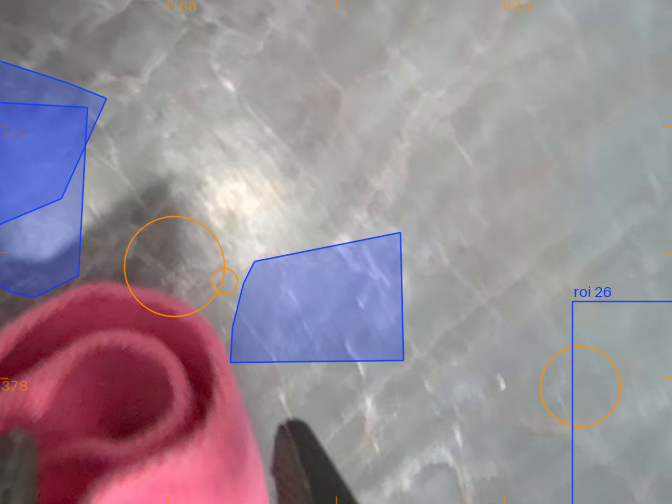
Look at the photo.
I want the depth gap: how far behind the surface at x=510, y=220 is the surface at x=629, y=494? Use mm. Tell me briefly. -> Roughly 88 millimetres farther from the camera.
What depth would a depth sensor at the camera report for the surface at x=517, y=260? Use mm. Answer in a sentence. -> It's about 157 millimetres away.
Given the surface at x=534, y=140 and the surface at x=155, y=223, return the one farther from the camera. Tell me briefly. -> The surface at x=534, y=140, by depth.
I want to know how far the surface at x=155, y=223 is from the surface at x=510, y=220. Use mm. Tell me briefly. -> About 80 millimetres.
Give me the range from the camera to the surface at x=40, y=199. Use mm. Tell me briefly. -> Approximately 93 millimetres.
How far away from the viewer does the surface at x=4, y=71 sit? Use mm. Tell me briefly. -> About 80 millimetres from the camera.
